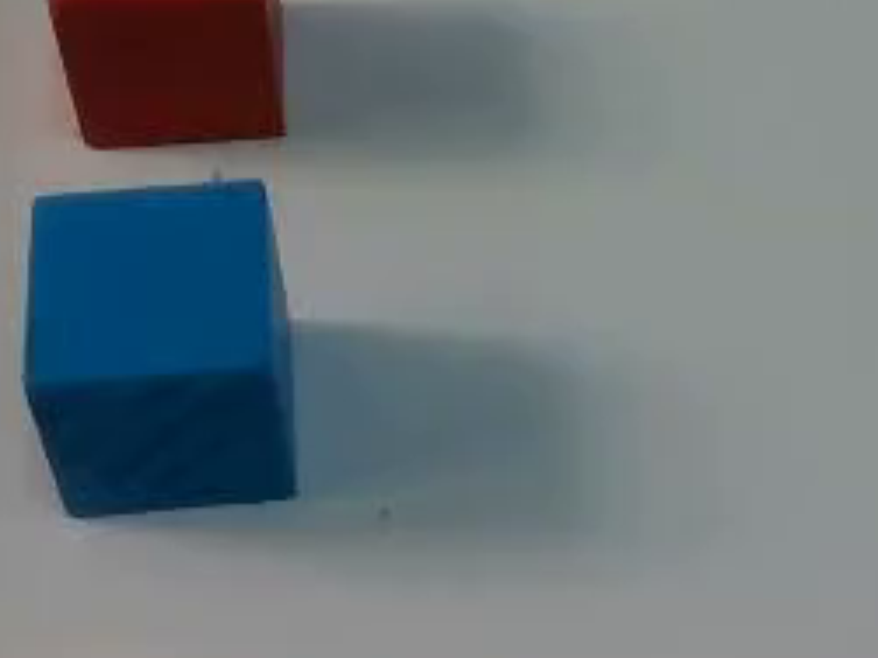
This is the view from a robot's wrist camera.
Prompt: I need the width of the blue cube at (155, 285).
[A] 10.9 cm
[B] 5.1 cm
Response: B

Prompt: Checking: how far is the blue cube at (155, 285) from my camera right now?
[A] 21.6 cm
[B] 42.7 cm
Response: B

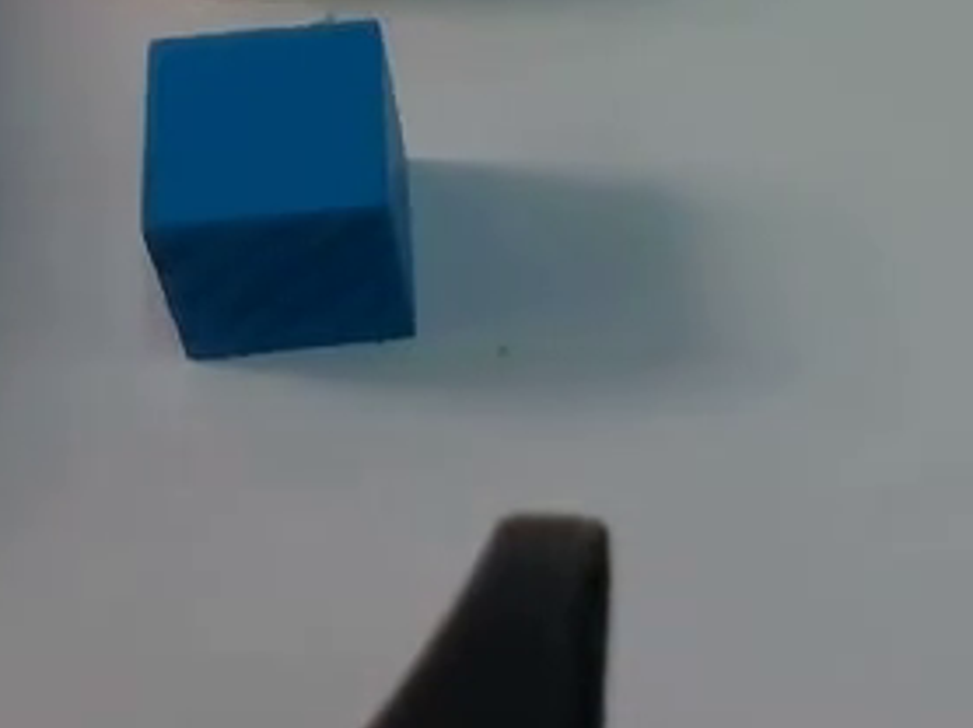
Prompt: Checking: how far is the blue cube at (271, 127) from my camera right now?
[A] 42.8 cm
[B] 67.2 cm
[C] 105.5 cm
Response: A

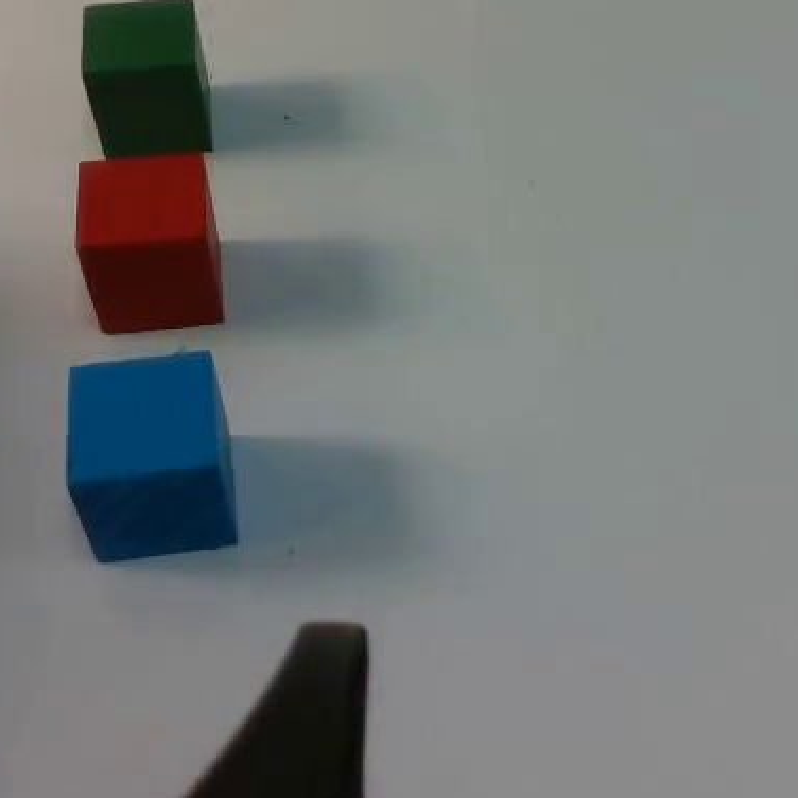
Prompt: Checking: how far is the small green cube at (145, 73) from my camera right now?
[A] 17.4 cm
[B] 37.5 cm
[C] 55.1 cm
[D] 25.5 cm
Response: C

